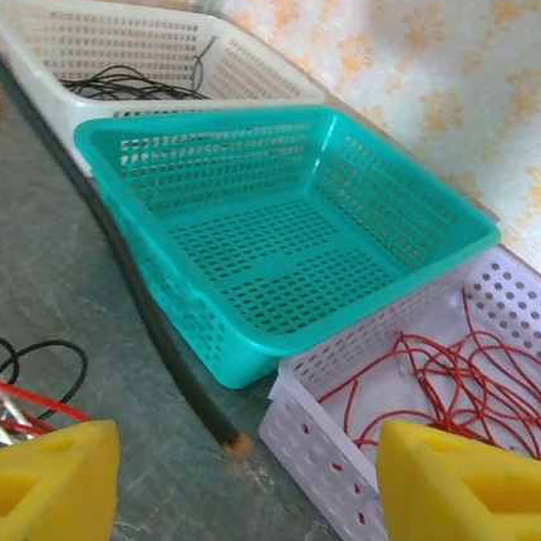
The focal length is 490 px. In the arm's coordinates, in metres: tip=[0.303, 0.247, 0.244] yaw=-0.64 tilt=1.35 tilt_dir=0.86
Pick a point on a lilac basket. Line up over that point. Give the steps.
Lilac basket: pixel (344, 496)
Going straight down, the gripper lands: below the image
Error right in the image ~ 0.121 m
Error up in the image ~ 0.090 m
Image right, in the arm's axes = (cos(yaw), sin(yaw)) = (cos(-0.64), sin(-0.64)) = (0.802, -0.597)
Image up, in the arm's axes = (-sin(yaw), cos(yaw)) = (0.597, 0.802)
Move = error right * image right + error up * image up = 0.121 * (0.802, -0.597) + 0.090 * (0.597, 0.802) = (0.151, 0.000) m
Target = tip + move = (0.303, 0.247) + (0.151, 0.000) = (0.454, 0.247) m
Distance to move = sqrt(0.151**2 + 0.000**2) = 0.151 m
Lined up already (within 0.02 m)? 0.151 >= 0.02, so no
